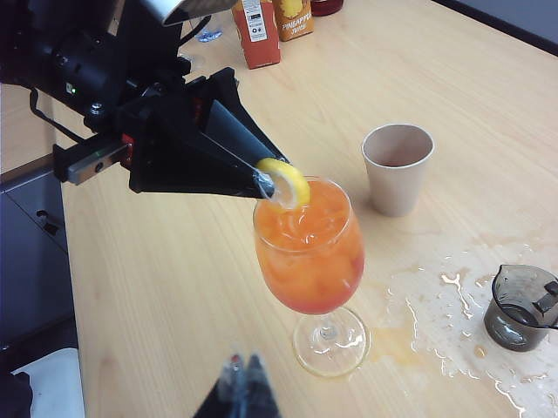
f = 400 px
the yellow lemon slice left/right from fingers = Right 0.8 cm
lateral correction for the beige paper cup = Right
the goblet lateral offset from the fingertips = Right 2.2 cm
the goblet ahead of fingertips along the gripper's axis = 12.7 cm
